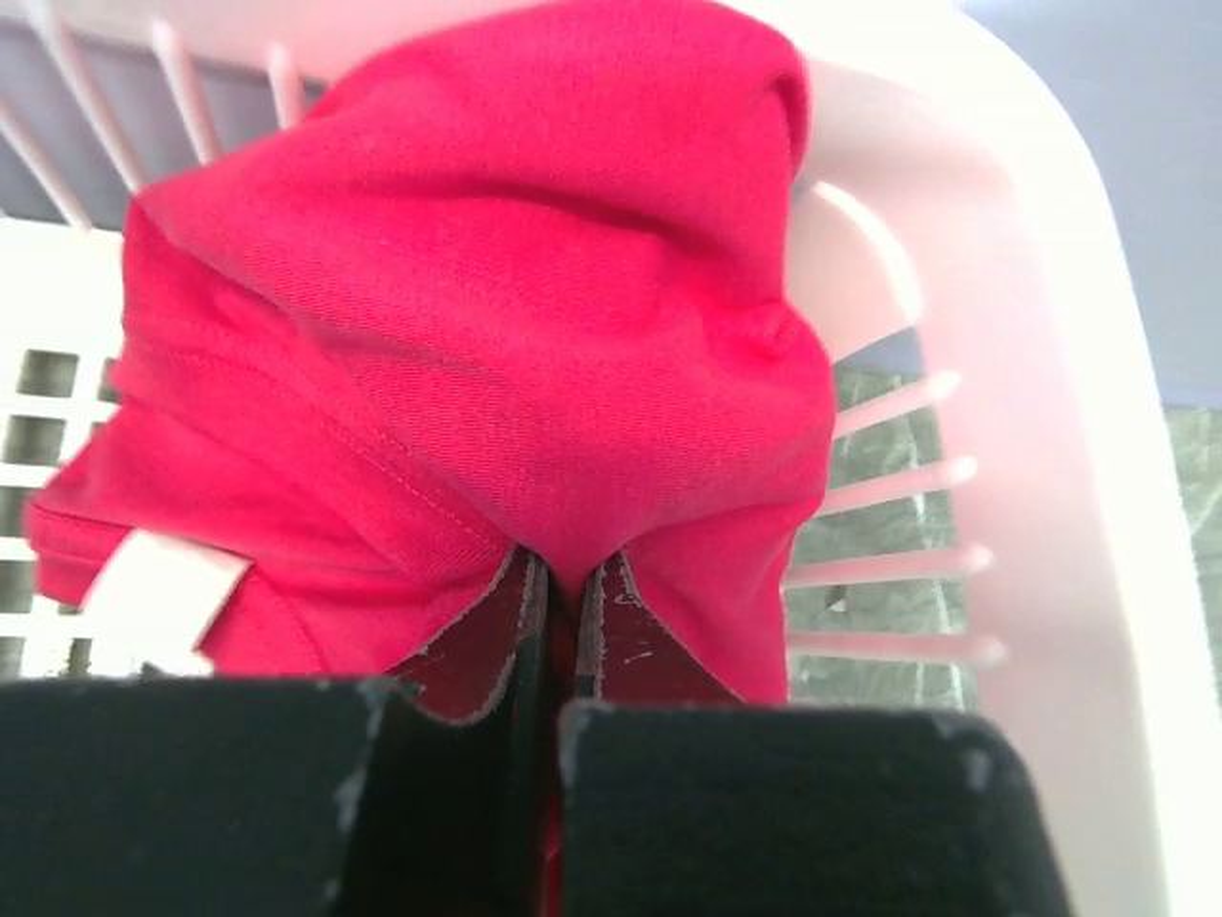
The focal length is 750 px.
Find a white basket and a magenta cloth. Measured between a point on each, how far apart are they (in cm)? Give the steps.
White basket: pixel (951, 218), depth ~ 16.1 cm
Magenta cloth: pixel (464, 319), depth ~ 12.3 cm
Offset in the image plane ~ 10.2 cm
Depth offset = 16.1 - 12.3 = 3.8 cm
Distance = sqrt(offset in the image plane**2 + depth offset**2) = sqrt(10.2**2 + 3.8**2) = 10.9 cm
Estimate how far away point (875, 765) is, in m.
0.031
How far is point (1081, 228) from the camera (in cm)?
14.5
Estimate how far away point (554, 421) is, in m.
0.123
